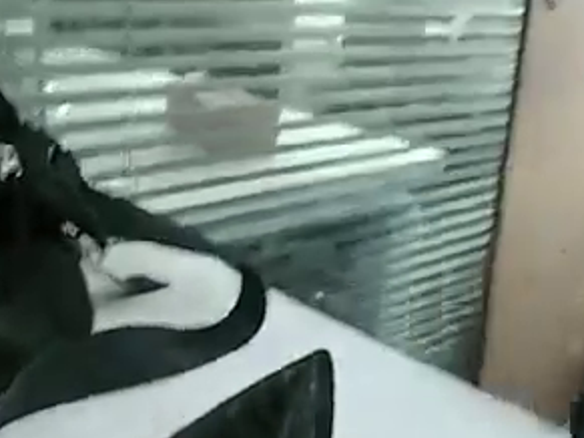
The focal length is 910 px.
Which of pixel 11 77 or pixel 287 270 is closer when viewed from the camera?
pixel 11 77

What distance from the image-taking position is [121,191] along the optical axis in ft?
2.571

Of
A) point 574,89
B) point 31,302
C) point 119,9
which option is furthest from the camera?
point 574,89

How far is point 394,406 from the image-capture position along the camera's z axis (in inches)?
22.22

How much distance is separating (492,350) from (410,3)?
425 millimetres

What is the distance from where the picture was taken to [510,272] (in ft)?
3.486

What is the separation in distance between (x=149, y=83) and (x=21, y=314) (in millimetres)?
301

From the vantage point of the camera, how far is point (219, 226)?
2.830ft

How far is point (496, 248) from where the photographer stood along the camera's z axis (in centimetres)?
103.3

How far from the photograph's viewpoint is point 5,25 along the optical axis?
67.7cm

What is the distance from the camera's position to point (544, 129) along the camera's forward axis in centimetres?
101.9

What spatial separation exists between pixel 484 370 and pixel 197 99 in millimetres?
515

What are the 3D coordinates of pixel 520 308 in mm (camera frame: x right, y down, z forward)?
(279, 109, 1094)

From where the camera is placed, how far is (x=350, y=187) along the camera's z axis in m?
0.967

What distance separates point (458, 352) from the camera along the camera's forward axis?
3.764ft

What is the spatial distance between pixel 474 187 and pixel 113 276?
55.2cm

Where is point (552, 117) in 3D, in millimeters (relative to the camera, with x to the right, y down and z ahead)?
(297, -116, 1021)

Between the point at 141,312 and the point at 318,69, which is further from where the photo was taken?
the point at 318,69

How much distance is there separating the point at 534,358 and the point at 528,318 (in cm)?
6.5

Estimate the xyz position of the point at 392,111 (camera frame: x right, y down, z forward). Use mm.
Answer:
(108, -116, 978)

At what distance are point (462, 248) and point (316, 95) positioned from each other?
31.7 cm

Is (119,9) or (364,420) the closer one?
(364,420)

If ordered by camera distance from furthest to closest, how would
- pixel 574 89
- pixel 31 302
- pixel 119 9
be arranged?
pixel 574 89 > pixel 119 9 > pixel 31 302
